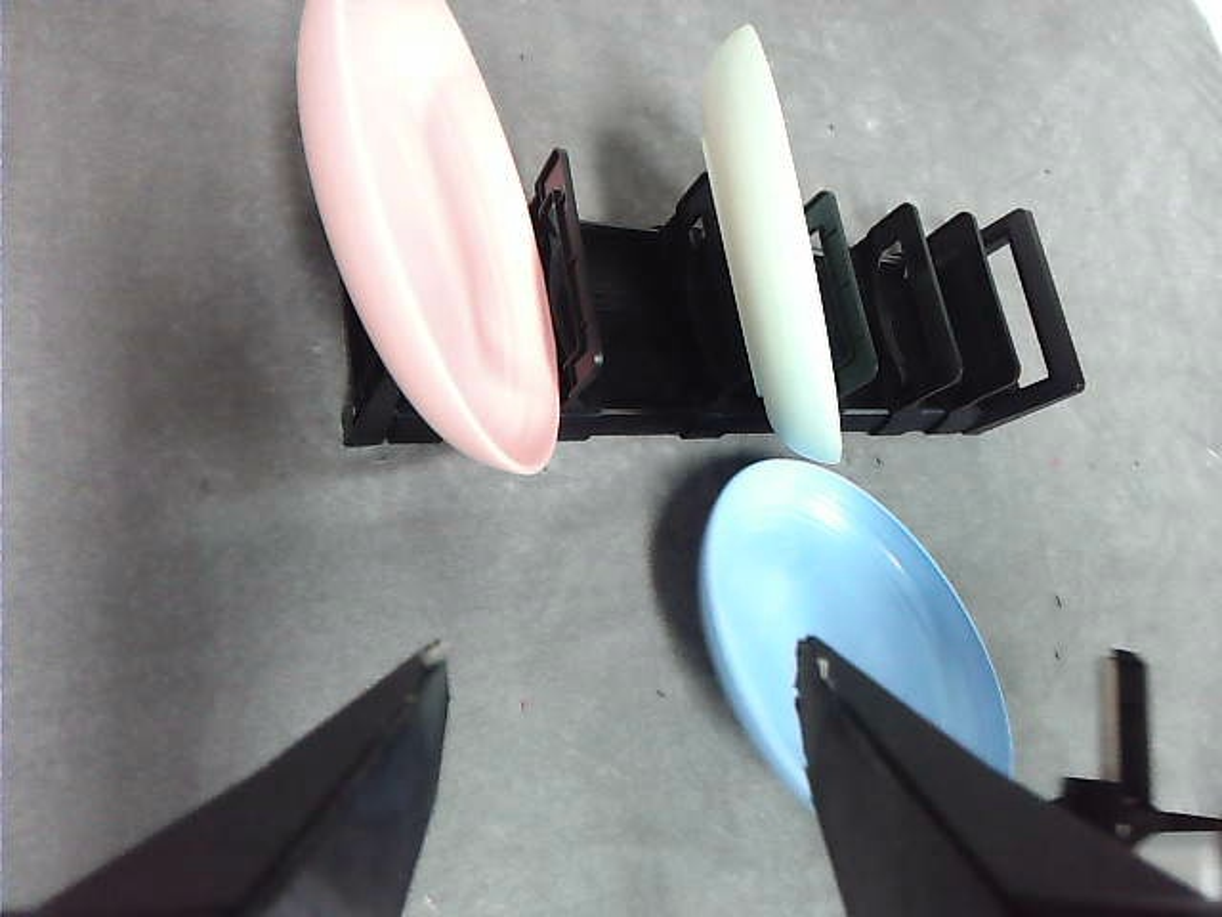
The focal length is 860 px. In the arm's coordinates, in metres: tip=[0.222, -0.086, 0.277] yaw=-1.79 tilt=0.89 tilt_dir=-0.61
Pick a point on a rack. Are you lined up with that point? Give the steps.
Rack: at (631, 325)
Where the gripper would land if lowered straight down: (344, 800)
Offset right in the image ≈ 0.112 m
Offset up in the image ≈ 0.234 m
Image right, in the arm's axes = (cos(yaw), sin(yaw)) = (cos(-1.79), sin(-1.79)) = (-0.217, -0.976)
Image up, in the arm's axes = (-sin(yaw), cos(yaw)) = (0.976, -0.217)
Move = offset right · image right + offset up · image up = 0.112 · (-0.217, -0.976) + 0.234 · (0.976, -0.217) = (0.204, -0.160) m
Target = tip + move = (0.222, -0.086) + (0.204, -0.160) = (0.426, -0.246) m
Distance to move = √(0.204² + (-0.160)²) = 0.259 m
Lined up (within 0.02 m)? 0.259 ≥ 0.02, so no
